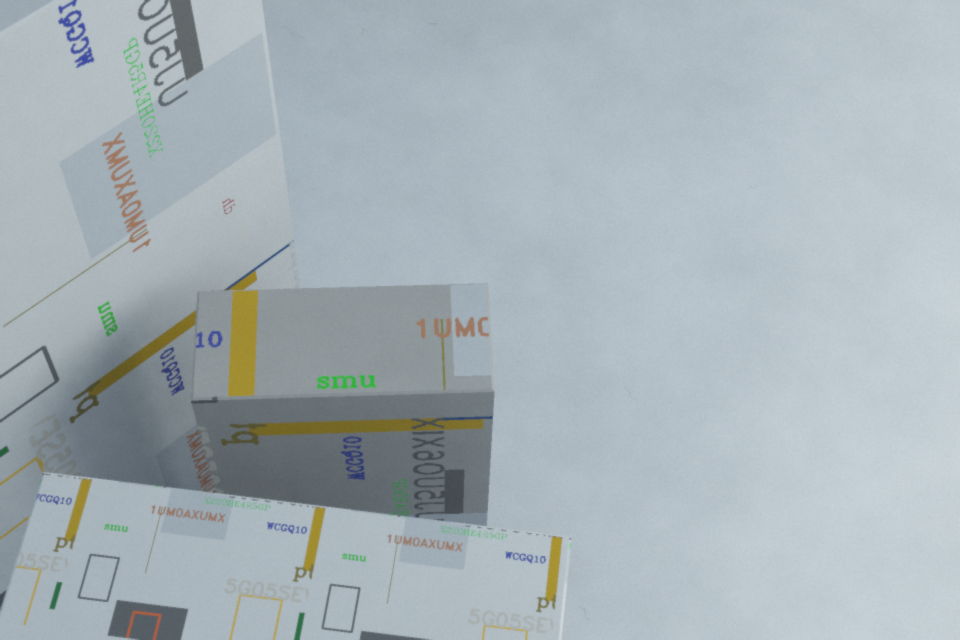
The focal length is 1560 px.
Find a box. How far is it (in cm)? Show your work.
Location: (349, 397)
Endpoints: (192, 387), (493, 405)
Span in pixels = sqrt((493 - 192)**2 + (405 - 387)**2) = 302 px
Real span ~ 9.6 cm
Depth = focal length * real span / span in pixels = 1560 * 9.6 / 302 = 49.6 cm
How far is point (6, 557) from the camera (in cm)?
57.0
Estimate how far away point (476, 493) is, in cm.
56.0
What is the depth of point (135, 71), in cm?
44.8
